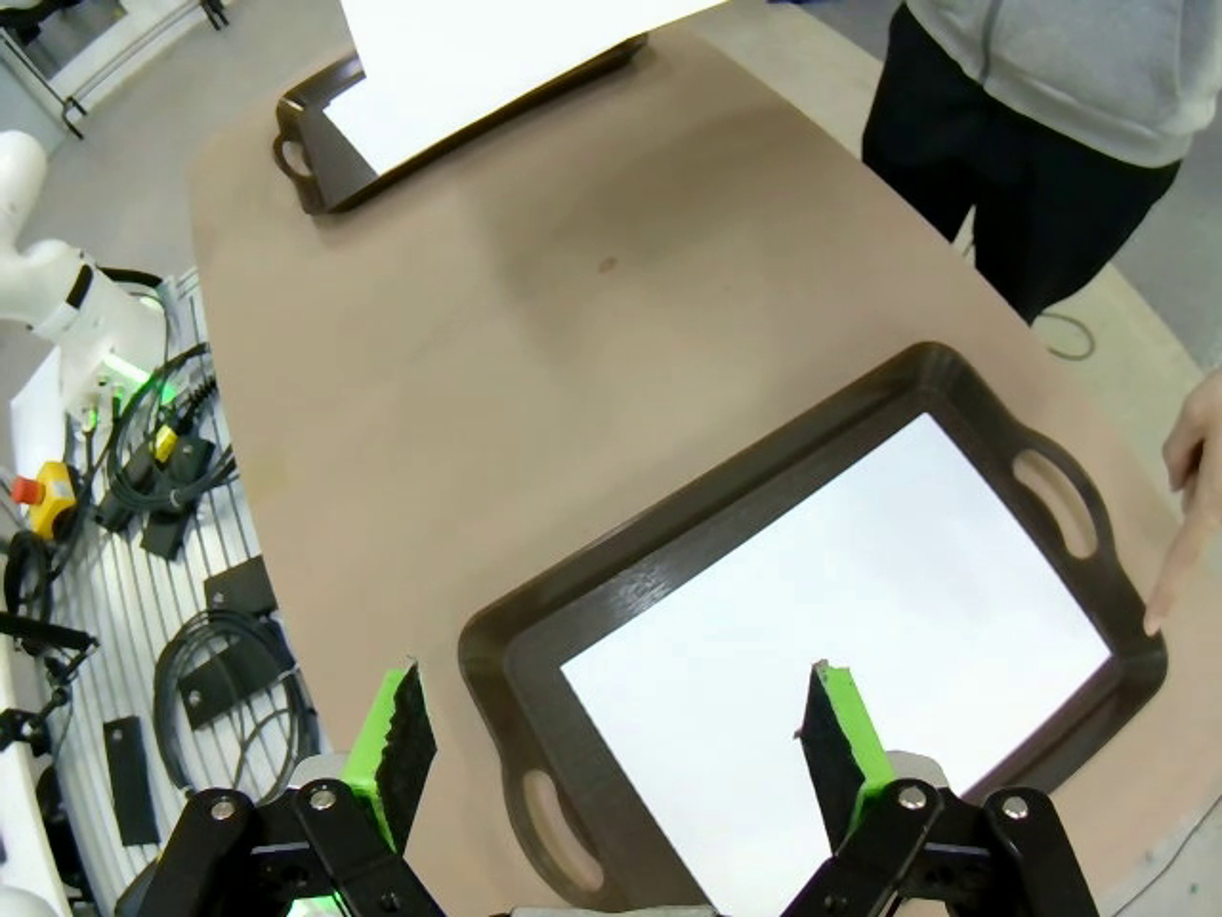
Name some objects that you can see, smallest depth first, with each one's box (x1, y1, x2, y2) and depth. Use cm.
1. white paper sheet: [563, 416, 1107, 917]; 38.2 cm
2. brown serving tray: [458, 344, 1167, 911]; 43.2 cm
3. brown serving tray: [273, 36, 647, 216]; 65.1 cm

